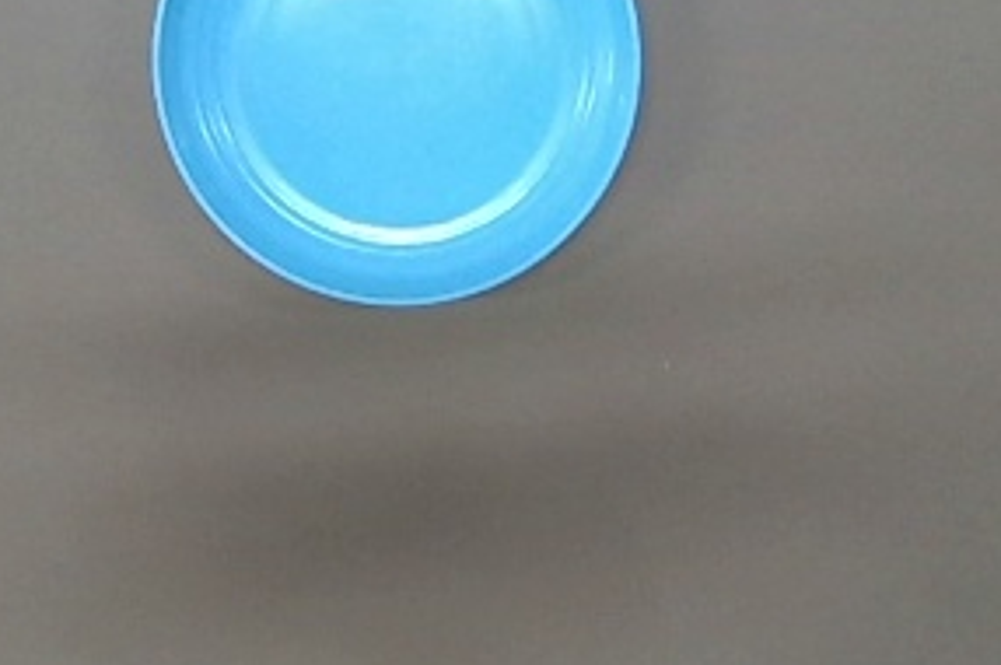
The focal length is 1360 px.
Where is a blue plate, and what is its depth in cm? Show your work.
Position in the image: (393, 57)
Opposite edges: (155, 61), (638, 61)
Apparent size = 638 - 155 = 483 px
True size ≈ 19.6 cm
Distance from the camera = focal length × true size / apparent size = 1360 × 19.6 / 483 = 55.2 cm
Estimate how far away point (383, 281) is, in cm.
57.2
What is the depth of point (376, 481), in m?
0.61
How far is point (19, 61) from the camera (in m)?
0.58
